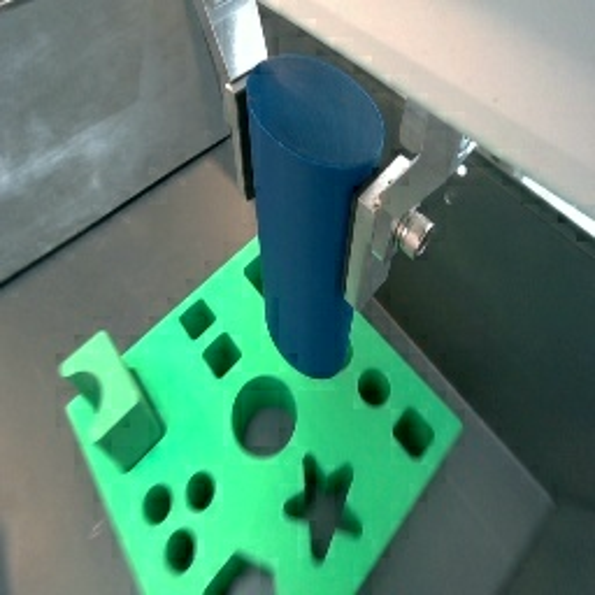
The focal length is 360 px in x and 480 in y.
Query: What's the depth to the spot at pixel column 31, row 217?
Result: 17.1 inches
Query: Work out how far the spot at pixel column 384, row 456 is from the camera's viewpoint.
Result: 10.8 inches
Query: What's the depth to the board seen at column 324, row 419? Don't guess: give "skip" if it isn't shown.
Result: 11.4 inches
